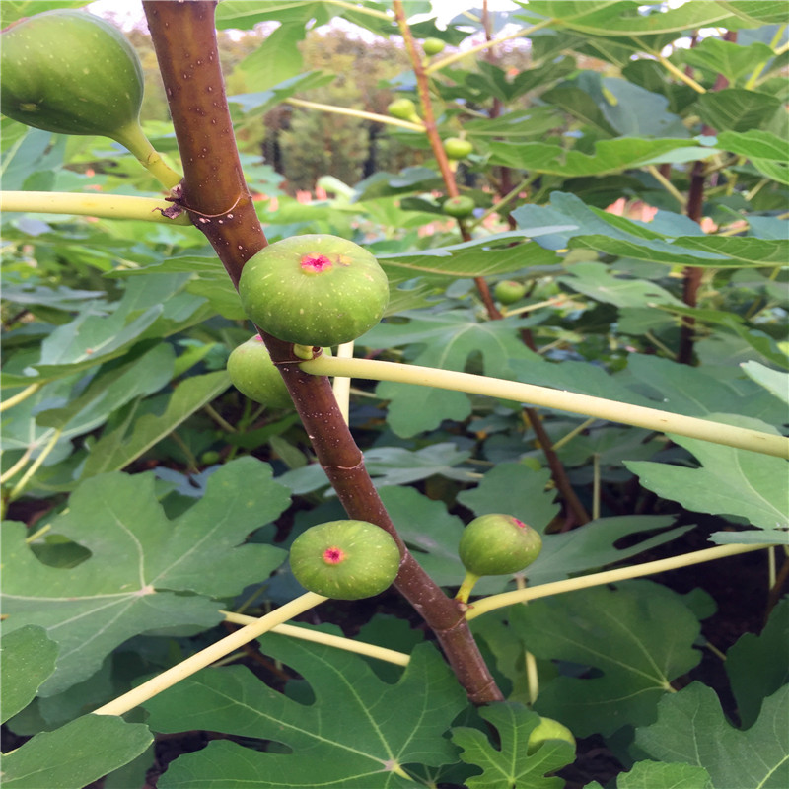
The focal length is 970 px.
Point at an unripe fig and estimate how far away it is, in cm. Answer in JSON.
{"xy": [314, 290], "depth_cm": 30.2}
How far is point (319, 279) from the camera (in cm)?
30.3
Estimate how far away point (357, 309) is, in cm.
30.7
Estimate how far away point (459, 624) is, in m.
0.418
